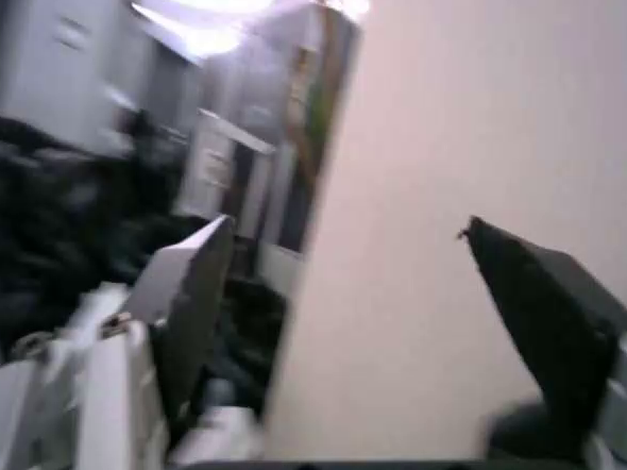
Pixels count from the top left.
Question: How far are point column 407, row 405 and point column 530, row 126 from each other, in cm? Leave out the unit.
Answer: 35.6

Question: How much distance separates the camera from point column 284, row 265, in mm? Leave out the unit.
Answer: 1128

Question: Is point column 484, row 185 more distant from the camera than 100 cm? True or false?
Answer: false

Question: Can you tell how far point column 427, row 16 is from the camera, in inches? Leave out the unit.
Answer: 26.1

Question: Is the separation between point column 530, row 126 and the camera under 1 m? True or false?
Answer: true

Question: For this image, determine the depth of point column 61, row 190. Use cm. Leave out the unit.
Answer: 79.4

